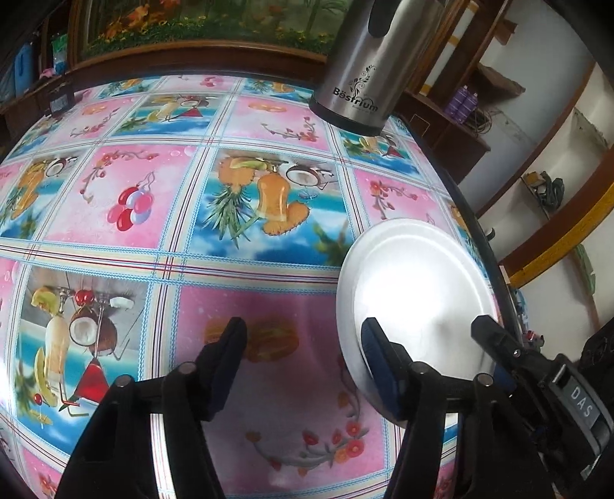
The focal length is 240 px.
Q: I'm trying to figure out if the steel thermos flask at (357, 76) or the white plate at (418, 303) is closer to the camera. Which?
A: white plate
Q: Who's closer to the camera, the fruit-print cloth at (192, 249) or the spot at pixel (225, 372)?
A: spot at pixel (225, 372)
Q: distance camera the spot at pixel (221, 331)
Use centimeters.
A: 12.4
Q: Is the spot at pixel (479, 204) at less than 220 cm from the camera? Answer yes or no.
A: yes
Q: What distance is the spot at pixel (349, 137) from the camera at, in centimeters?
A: 28.9
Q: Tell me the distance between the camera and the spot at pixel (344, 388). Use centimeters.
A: 12.5
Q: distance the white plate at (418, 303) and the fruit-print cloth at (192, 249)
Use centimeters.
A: 16.0
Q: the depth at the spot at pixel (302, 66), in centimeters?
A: 77.9
